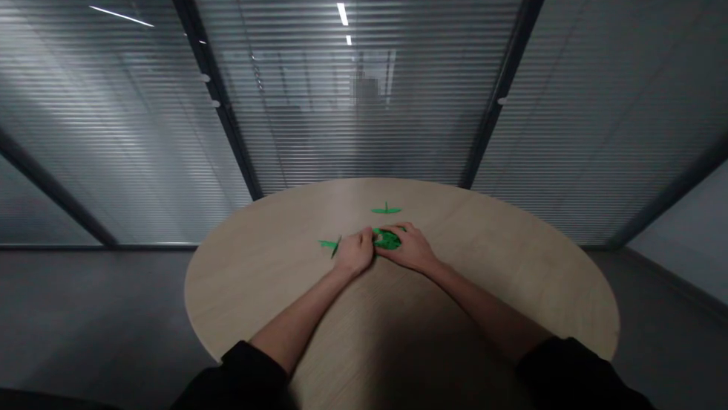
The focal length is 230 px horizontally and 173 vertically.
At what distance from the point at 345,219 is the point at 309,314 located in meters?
0.345

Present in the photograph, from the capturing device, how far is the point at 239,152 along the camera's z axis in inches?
42.75

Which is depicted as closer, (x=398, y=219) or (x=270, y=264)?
(x=270, y=264)

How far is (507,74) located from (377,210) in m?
0.878

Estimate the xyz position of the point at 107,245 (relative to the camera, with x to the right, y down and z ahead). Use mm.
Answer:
(-1802, 376, 1540)

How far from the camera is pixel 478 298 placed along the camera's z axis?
33.2cm

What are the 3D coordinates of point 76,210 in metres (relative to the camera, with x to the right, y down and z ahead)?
(-2.569, 0.067, 1.969)

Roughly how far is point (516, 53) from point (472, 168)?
1.820 ft

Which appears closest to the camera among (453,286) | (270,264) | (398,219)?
(453,286)

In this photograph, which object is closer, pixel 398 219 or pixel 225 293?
pixel 225 293

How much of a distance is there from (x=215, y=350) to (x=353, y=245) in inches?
10.58

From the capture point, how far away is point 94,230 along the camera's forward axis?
170.0 centimetres

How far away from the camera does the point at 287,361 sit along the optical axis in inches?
9.90

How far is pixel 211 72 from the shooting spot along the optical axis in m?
0.901

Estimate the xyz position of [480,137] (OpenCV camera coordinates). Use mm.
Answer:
(527, -403, 1100)

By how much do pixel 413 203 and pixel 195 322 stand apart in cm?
61.5

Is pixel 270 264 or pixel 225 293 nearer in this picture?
pixel 225 293

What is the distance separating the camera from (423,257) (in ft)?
1.366

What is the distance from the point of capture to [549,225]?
60.7 centimetres

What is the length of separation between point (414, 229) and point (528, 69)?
1007mm

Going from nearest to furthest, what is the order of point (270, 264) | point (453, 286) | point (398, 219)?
point (453, 286)
point (270, 264)
point (398, 219)

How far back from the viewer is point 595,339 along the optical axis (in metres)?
0.322

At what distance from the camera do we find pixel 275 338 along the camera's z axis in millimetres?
253
